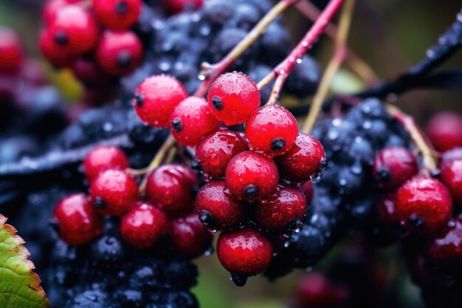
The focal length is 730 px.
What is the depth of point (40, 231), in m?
0.14
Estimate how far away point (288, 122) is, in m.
0.11
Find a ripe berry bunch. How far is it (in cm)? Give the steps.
Position in the image: (237, 163)
Edge pixels: (169, 76), (277, 240)
Apparent size = sqrt((277 - 169)^2 + (240 - 76)^2) = 196 px
Physical size ≈ 3.0 cm
Depth = focal length * physical size / apparent size = 730 * 3.0 / 196 = 11.2 cm
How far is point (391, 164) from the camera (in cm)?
12.6
